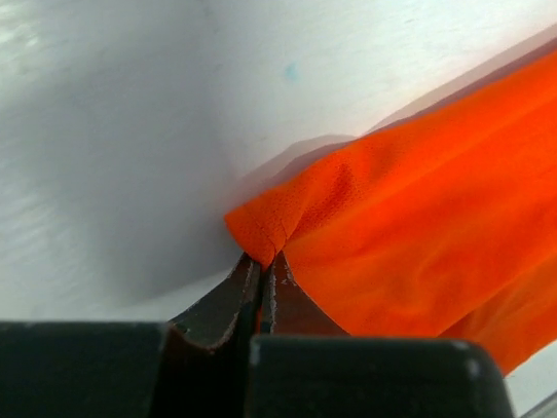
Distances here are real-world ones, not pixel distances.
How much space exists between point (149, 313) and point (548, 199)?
197 mm

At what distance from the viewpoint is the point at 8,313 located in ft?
0.41

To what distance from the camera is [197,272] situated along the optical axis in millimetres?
148

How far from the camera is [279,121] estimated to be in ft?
0.44

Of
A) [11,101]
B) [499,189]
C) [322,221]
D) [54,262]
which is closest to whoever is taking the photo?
[11,101]

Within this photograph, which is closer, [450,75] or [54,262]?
[54,262]

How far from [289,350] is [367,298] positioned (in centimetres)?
15.4

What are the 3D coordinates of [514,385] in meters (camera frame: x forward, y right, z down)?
(0.306, 0.183, 0.137)

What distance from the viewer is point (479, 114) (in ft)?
0.53

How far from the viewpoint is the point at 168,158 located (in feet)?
0.41

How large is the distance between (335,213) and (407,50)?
2.51 inches

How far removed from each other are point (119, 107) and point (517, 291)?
0.740ft

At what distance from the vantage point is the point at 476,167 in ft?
0.58

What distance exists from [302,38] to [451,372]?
115 mm

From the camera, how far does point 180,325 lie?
0.08m

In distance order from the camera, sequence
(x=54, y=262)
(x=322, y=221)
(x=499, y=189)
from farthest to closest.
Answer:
(x=499, y=189) > (x=322, y=221) > (x=54, y=262)

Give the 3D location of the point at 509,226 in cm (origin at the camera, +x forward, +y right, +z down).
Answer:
(19.8, 11.5, 0.9)

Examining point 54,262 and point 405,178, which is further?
point 405,178

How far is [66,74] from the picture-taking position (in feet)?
0.34

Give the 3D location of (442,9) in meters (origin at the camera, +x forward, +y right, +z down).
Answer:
(0.140, 0.058, -0.070)

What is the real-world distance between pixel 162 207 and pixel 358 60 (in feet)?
0.27

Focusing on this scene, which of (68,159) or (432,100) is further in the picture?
(432,100)

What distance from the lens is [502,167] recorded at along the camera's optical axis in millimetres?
182
